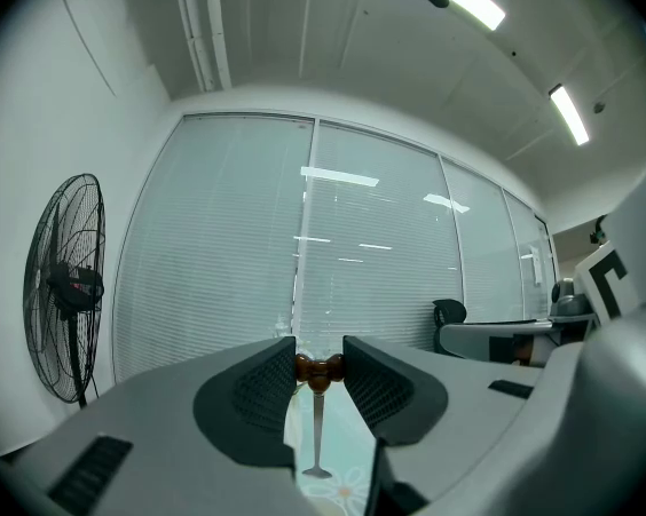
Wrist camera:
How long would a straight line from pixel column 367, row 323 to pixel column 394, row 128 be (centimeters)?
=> I get 155.2 cm.
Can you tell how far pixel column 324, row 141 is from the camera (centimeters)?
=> Pixel column 324, row 141 sits about 105.2 cm away.
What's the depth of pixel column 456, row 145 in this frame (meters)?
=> The camera is 1.376 m from pixel column 456, row 145.
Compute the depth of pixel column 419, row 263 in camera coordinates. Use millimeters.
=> 972 mm.
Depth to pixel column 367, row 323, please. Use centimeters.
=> Looks like 84.5 cm.
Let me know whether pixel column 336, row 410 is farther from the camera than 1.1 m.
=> no
